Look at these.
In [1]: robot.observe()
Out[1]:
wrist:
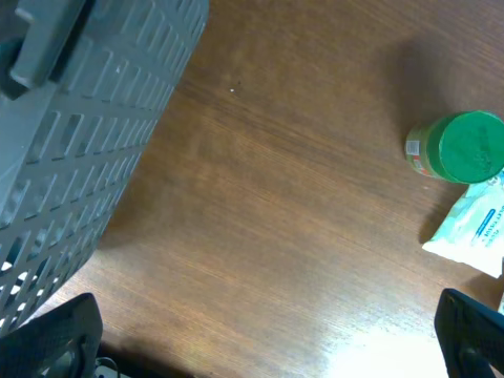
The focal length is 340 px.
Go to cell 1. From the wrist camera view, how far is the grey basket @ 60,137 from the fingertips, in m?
Approximately 0.140 meters
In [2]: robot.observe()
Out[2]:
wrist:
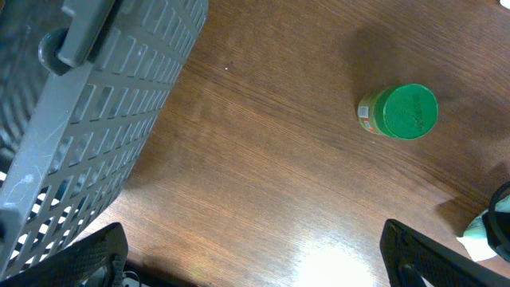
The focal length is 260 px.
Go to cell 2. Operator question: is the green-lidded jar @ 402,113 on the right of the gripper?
Yep
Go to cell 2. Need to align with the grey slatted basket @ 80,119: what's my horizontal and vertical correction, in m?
0.114 meters left and 0.013 meters up
